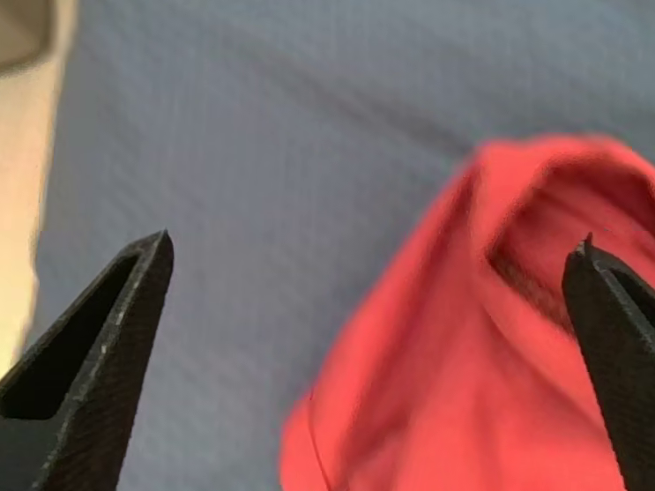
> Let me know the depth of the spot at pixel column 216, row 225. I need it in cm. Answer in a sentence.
The spot at pixel column 216, row 225 lies at roughly 21.7 centimeters from the camera.
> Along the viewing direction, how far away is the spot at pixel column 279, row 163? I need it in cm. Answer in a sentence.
In this image, the depth of the spot at pixel column 279, row 163 is roughly 21.9 centimeters.
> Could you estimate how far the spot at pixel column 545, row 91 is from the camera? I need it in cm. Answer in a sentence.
The range from the camera to the spot at pixel column 545, row 91 is 21.3 centimeters.
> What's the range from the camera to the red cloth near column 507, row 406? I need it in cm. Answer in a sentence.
The red cloth near column 507, row 406 appears at a camera distance of 18.6 centimeters.
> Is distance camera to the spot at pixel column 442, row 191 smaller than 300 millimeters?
yes
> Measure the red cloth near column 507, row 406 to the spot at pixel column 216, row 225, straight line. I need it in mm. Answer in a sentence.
The straight-line distance between the red cloth near column 507, row 406 and the spot at pixel column 216, row 225 is 121 millimeters.
